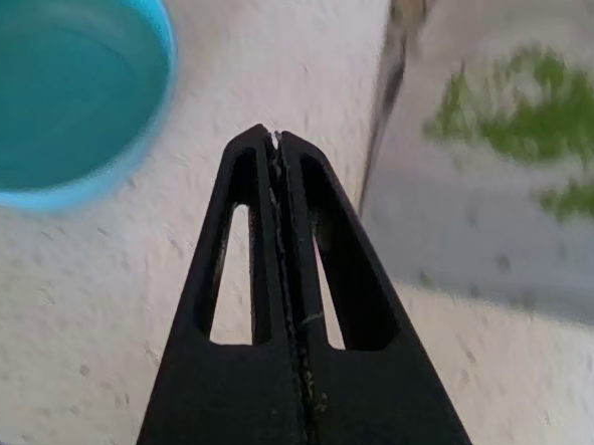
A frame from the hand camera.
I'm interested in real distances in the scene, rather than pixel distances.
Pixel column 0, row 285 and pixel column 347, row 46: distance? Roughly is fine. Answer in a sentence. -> They're about 19 cm apart.
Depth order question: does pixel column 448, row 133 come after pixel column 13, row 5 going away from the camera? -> yes
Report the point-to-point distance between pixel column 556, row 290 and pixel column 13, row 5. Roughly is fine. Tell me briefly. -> Around 44 cm.
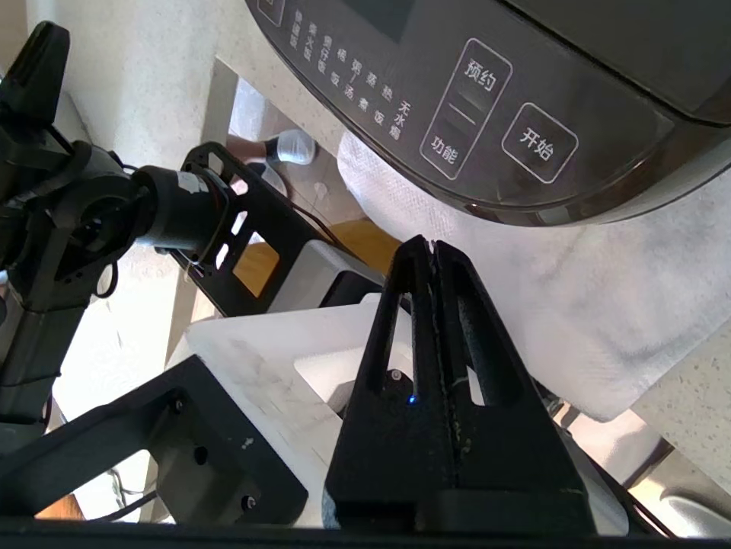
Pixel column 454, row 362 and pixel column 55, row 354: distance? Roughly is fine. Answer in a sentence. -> They're about 56 cm apart.
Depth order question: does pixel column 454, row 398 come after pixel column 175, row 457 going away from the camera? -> no
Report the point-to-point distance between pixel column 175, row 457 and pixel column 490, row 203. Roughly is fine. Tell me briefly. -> Around 19 cm.
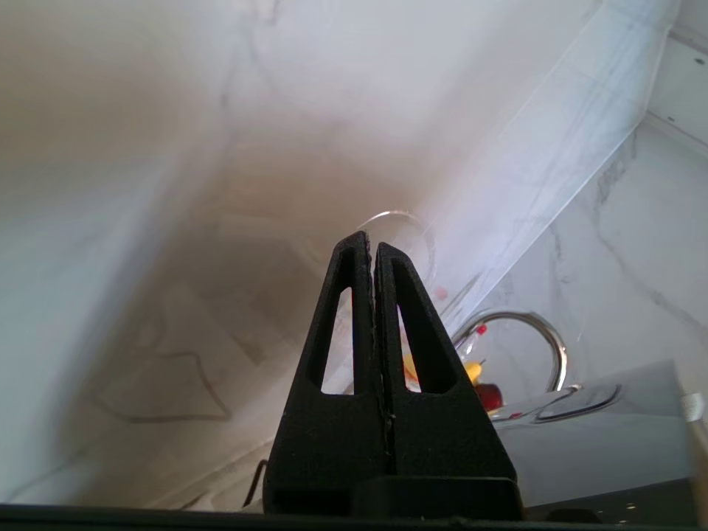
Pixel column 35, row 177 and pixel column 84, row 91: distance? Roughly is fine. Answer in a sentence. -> They're about 4 cm apart.
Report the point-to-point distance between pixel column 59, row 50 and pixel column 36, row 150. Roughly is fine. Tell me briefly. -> Around 3 cm.
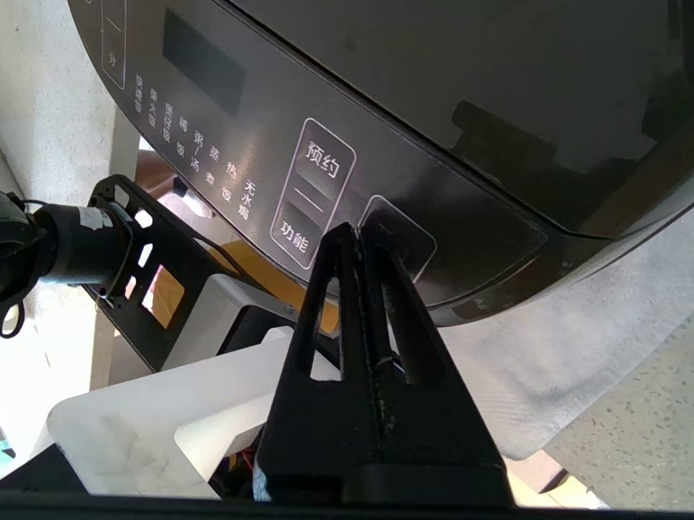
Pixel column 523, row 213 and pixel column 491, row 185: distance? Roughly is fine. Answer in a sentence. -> They're about 1 cm apart.
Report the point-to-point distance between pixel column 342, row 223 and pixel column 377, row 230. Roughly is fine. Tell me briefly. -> Around 1 cm.
